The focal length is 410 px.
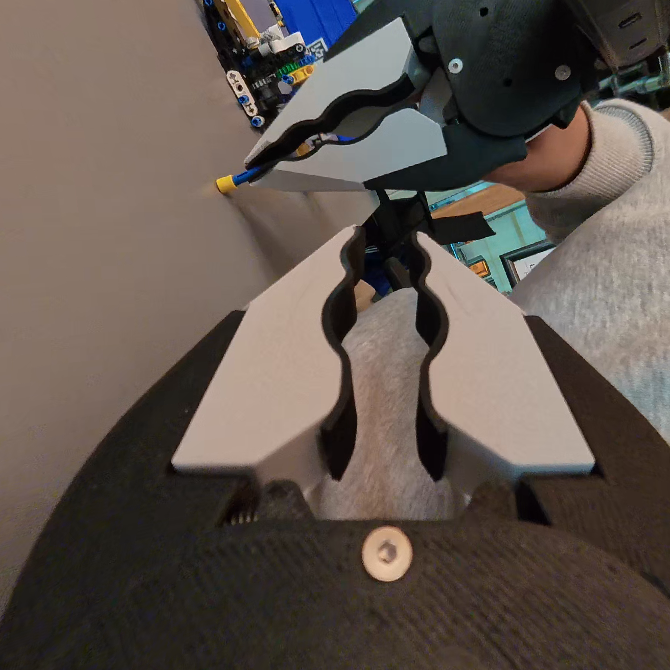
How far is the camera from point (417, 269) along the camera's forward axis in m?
0.121

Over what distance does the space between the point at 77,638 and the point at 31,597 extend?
0.012 m

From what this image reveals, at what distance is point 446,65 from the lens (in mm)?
150

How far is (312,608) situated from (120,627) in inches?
0.79

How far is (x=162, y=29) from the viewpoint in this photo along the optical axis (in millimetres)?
217

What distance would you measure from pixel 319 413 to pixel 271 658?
0.109 feet

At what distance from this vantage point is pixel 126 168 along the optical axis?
0.514 feet

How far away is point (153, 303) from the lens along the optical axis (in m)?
0.147

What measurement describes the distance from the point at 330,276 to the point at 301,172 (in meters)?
0.103

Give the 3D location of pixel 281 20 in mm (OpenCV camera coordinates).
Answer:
(-74, -449, 536)

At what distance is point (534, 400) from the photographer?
72mm

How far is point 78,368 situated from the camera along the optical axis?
117 mm

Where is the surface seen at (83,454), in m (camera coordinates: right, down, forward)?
(-0.057, 0.026, 0.112)

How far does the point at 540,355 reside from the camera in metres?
0.080

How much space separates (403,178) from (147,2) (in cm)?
17.6

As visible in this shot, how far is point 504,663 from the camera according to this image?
45 mm

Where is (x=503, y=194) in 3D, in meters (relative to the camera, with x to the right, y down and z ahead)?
(1.277, -1.066, 2.803)
